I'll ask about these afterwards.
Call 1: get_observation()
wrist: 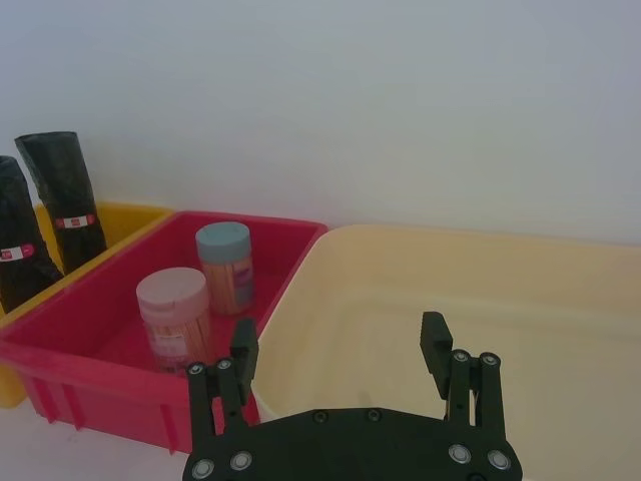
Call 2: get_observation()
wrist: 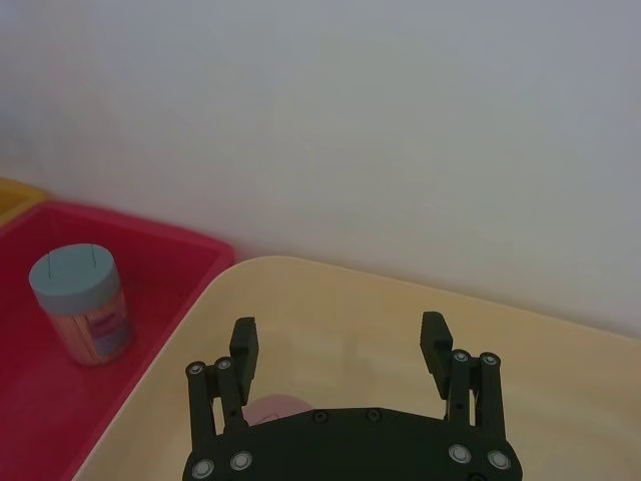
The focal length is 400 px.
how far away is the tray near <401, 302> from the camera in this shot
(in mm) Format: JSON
{"value_mm": 281}
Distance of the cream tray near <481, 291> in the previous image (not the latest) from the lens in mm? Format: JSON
{"value_mm": 379}
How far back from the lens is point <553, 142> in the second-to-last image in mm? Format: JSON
{"value_mm": 334}
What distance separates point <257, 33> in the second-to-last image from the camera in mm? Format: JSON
{"value_mm": 354}
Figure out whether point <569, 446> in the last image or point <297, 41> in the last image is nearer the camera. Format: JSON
{"value": "point <297, 41> in the last image"}
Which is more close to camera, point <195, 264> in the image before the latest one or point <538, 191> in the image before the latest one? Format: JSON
{"value": "point <538, 191> in the image before the latest one"}
